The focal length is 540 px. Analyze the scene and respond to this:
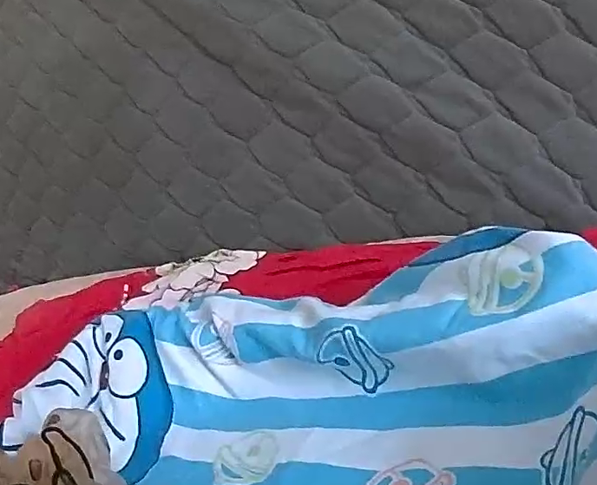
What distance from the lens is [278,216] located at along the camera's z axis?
51.5cm

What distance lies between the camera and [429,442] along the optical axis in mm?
198

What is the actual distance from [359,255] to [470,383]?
7.65 inches

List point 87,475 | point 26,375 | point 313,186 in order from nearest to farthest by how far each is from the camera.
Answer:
1. point 87,475
2. point 26,375
3. point 313,186

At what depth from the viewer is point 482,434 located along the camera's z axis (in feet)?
0.621

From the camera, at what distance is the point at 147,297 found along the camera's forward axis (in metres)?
0.424

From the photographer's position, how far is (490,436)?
18.6 centimetres

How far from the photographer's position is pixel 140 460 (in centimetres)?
25.5

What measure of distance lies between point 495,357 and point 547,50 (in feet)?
1.016

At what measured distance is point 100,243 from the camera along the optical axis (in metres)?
0.602

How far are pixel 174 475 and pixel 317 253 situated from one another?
22.5 centimetres

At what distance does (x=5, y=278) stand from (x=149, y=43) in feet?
1.278

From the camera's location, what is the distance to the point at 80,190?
0.594 m

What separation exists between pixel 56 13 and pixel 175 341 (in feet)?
1.581

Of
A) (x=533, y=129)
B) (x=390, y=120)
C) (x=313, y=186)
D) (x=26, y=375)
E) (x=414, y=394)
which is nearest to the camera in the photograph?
(x=414, y=394)

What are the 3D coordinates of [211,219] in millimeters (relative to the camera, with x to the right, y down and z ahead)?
(-89, -26, 542)

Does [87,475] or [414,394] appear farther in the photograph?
[414,394]

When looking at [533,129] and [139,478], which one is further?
[533,129]

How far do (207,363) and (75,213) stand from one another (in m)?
0.406

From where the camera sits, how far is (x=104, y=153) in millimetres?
570

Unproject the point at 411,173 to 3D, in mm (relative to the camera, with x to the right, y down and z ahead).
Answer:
(95, -62, 456)

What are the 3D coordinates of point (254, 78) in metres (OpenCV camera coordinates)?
(-0.045, -0.156, 0.488)

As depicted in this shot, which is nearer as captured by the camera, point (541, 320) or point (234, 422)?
point (541, 320)
